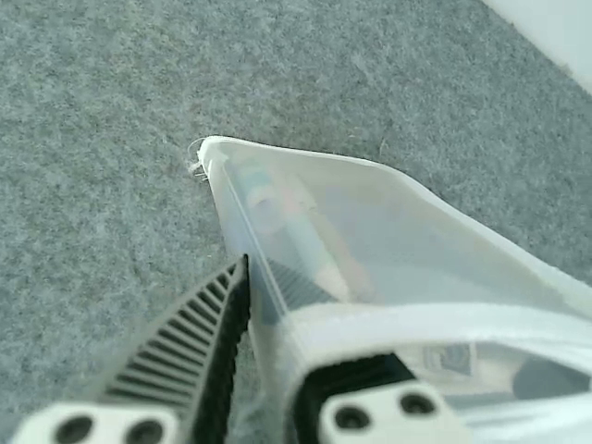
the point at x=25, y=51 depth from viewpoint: 236mm
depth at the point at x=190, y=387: 83mm
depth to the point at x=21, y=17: 237mm
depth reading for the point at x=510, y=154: 338mm
